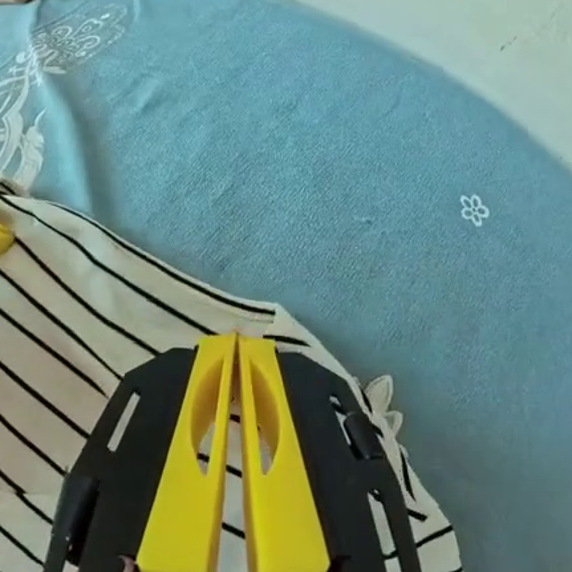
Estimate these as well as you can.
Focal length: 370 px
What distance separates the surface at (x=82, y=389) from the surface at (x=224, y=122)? 25.6 cm
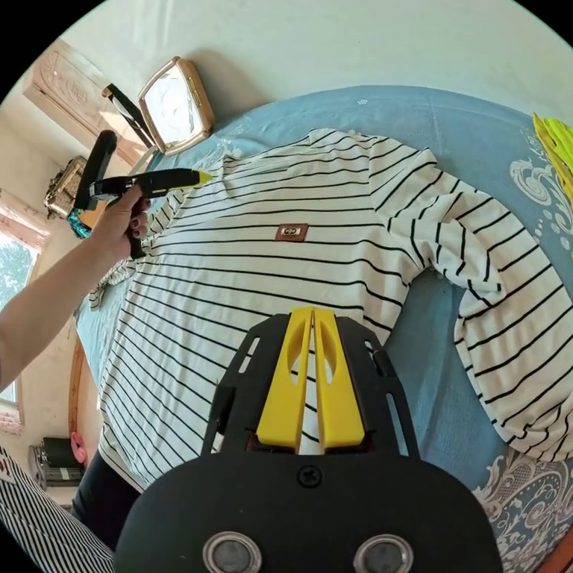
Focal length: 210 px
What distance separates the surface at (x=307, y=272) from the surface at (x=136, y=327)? 48.3 cm
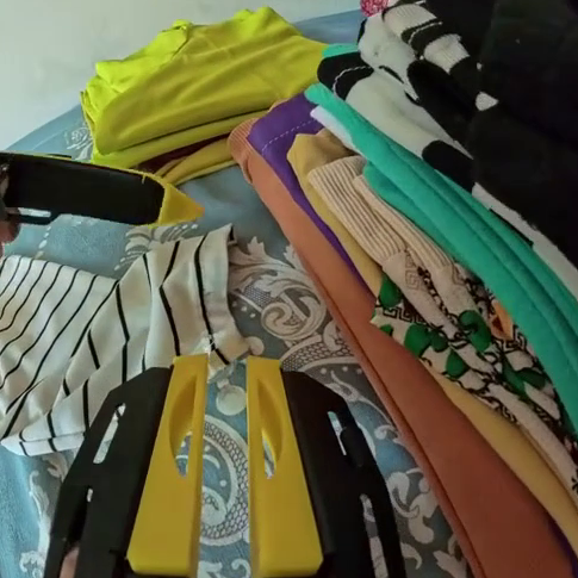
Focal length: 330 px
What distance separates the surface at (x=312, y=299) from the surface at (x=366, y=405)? 9.4 cm
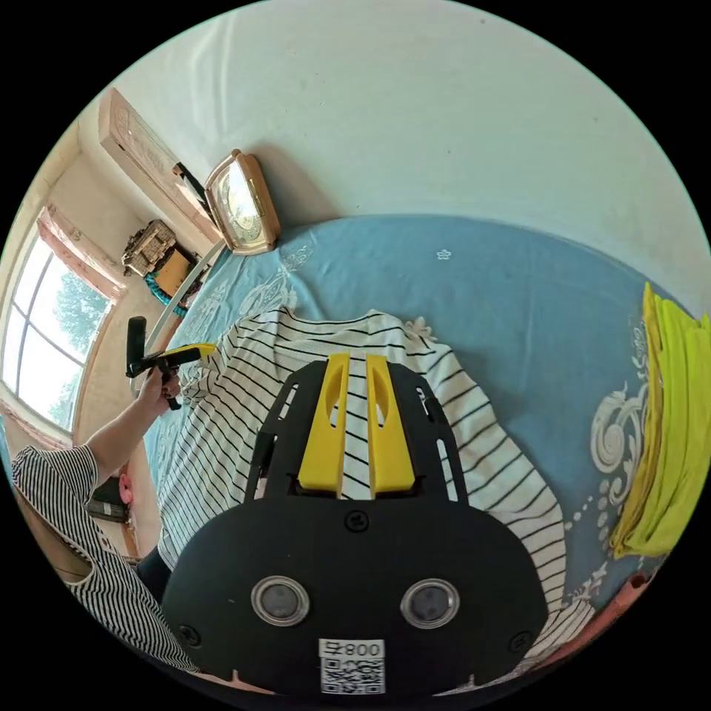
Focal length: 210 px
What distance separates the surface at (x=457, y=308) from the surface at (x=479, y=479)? 28.5 cm
